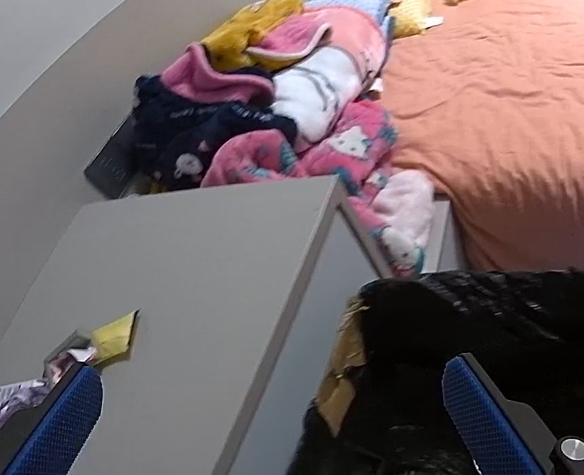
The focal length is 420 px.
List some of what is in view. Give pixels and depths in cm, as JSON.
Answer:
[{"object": "bin", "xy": [578, 326], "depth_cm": 29.6}]

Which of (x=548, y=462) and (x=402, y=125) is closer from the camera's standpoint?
(x=548, y=462)

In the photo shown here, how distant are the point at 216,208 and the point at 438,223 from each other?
0.42m

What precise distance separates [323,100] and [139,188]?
378 millimetres

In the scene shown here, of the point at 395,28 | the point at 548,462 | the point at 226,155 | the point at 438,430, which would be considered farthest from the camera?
the point at 395,28

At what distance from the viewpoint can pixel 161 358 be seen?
0.34 meters

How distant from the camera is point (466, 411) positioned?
9.4 centimetres

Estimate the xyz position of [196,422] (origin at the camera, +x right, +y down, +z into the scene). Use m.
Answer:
(-0.070, 0.137, 0.282)

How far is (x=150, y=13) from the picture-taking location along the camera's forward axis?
2.470ft

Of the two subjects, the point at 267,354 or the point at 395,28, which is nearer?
the point at 267,354

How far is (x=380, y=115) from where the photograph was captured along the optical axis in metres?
0.74

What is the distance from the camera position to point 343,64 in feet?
2.59

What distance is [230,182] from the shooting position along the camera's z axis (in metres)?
0.54

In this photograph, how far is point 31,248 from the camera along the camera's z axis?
58.5cm

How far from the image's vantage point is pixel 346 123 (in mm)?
756

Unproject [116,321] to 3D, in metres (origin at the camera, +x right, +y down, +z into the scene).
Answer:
(-0.176, 0.084, 0.389)

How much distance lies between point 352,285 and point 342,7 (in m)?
0.77

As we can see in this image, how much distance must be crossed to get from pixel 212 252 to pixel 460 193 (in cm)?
48.7
